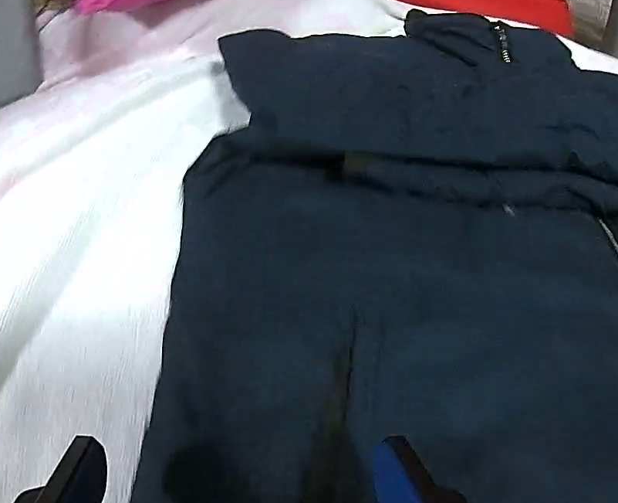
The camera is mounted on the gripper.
In the real scene, the spot at pixel <222, 44> and the spot at pixel <254, 338> are separated by 27.1 cm, point to point.
A string stretched from the spot at pixel <192, 366> to the spot at pixel <151, 151> would measure 18.7 cm.
The spot at pixel <222, 44> lies at roughly 35.4 cm from the camera.
From where the picture was taken, the spot at pixel <286, 73> is about 28.2 cm away.
The distance between the lens and the spot at pixel <97, 356> is 18.2 cm.
The real-world distance between the spot at pixel <301, 367> and the spot at pixel <286, 73> is approximately 19.1 cm.
